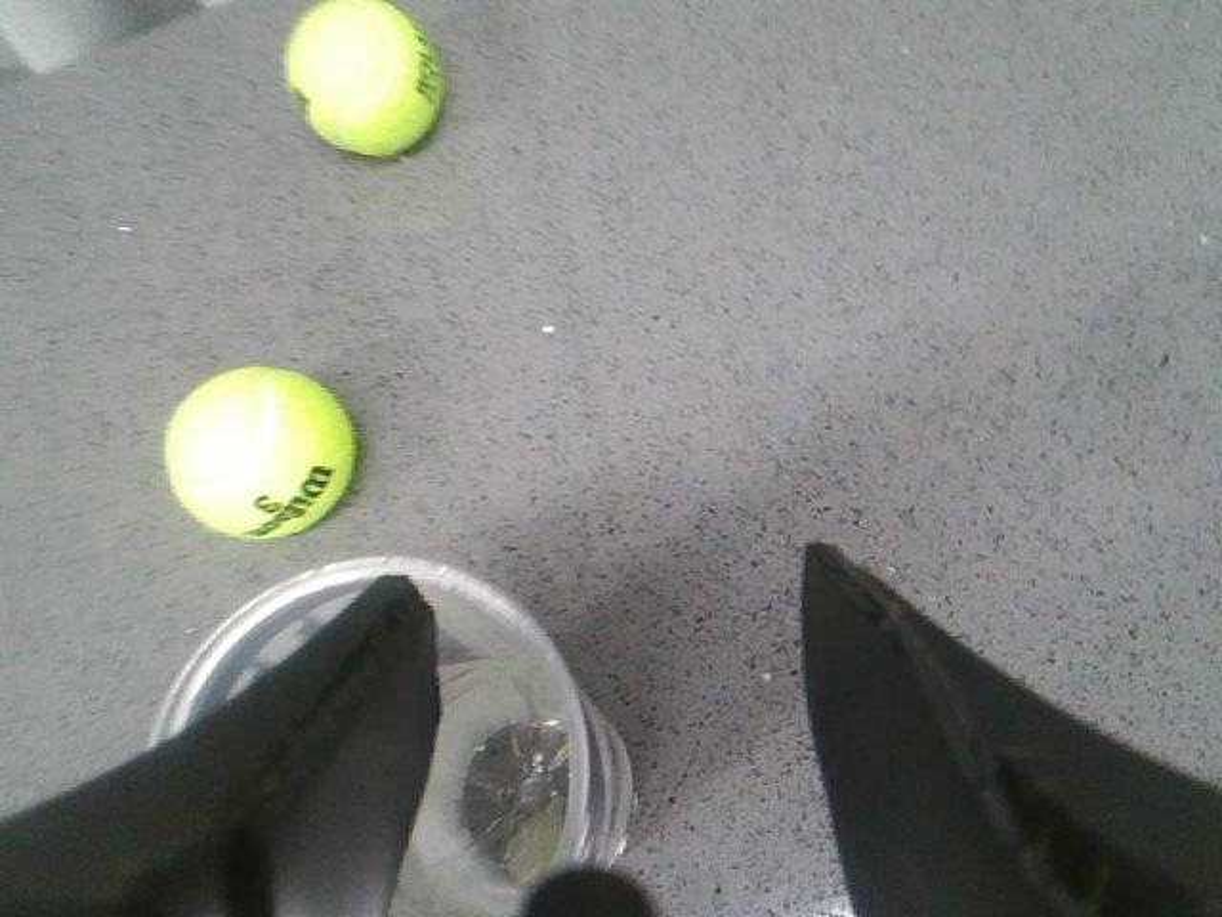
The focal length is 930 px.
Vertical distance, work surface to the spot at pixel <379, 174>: 0.000 m
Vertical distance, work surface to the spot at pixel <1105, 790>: 0.297 m
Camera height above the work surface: 0.373 m
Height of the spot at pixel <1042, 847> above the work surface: 0.297 m
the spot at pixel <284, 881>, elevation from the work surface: 0.292 m
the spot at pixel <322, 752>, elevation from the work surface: 0.289 m
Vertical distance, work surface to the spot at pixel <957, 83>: 0.000 m
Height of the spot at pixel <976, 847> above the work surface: 0.288 m
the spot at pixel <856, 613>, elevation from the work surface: 0.268 m
